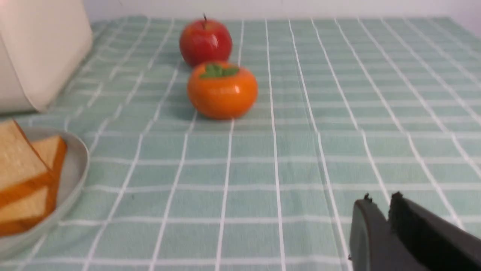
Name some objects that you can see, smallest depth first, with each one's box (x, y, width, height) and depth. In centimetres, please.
bread slice: [0, 136, 67, 100], 27.0 cm
bread slice: [0, 120, 55, 88], 28.7 cm
gray plate: [0, 126, 89, 133], 33.7 cm
orange persimmon: [187, 62, 71, 58], 37.3 cm
white appliance: [0, 0, 93, 114], 40.6 cm
red apple: [179, 15, 53, 52], 47.7 cm

